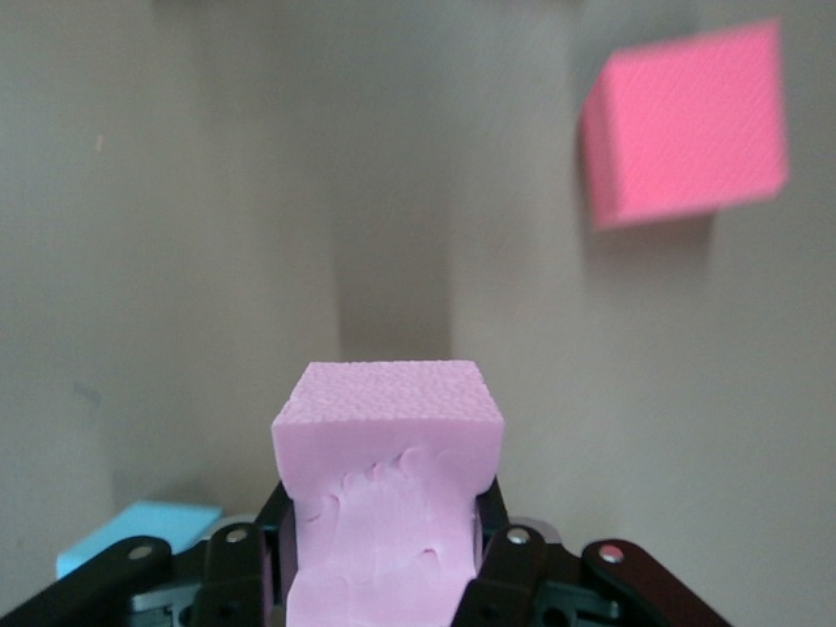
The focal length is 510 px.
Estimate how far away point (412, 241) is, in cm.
27.5
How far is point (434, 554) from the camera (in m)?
0.135
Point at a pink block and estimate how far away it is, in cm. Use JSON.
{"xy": [683, 114], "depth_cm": 19.4}
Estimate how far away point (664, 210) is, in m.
0.201
